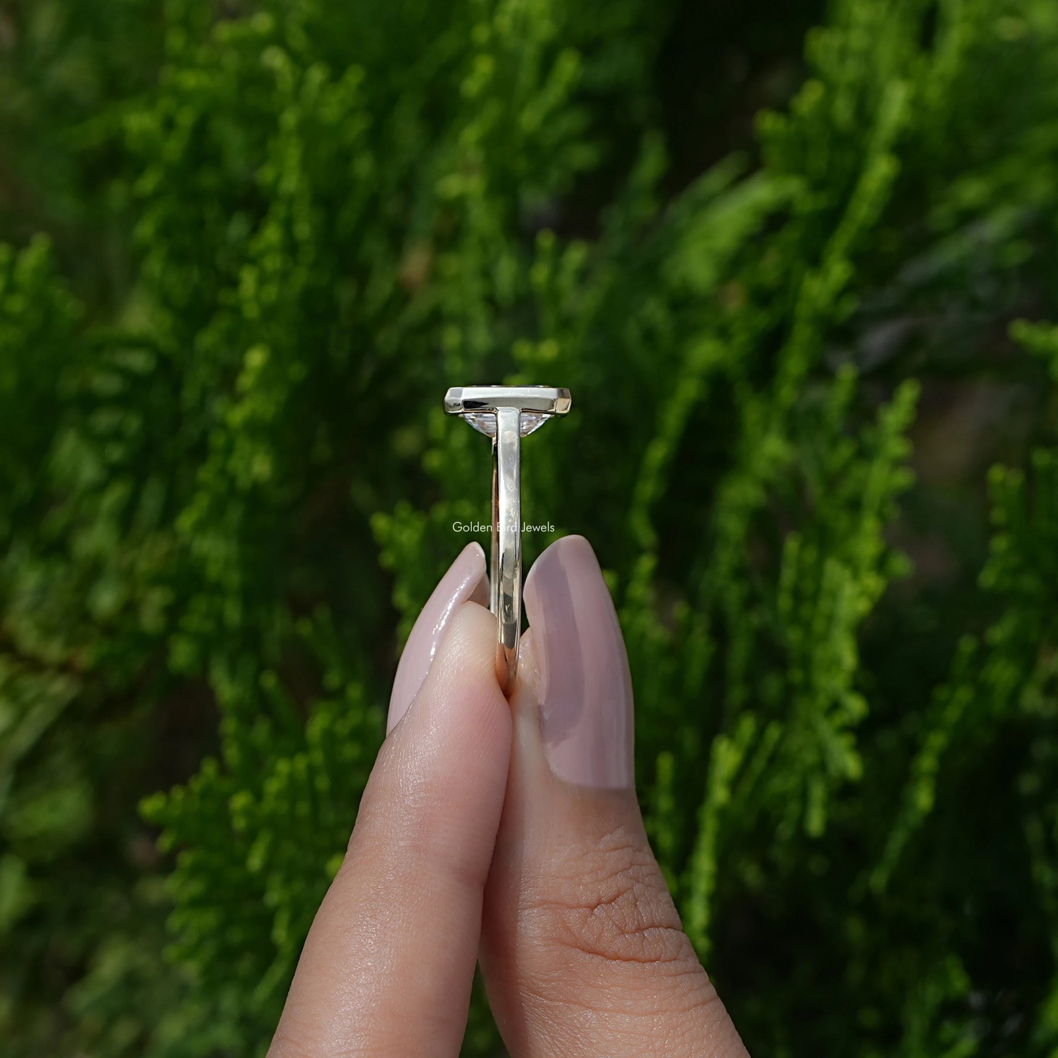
Query: What's the overall length of the ring band?
[1] 1 cm [2] 2 cm
Result: [2]
Query: How far off is the ring band from whoever took this picture?
[1] 10 cm [2] 5 cm
Result: [1]
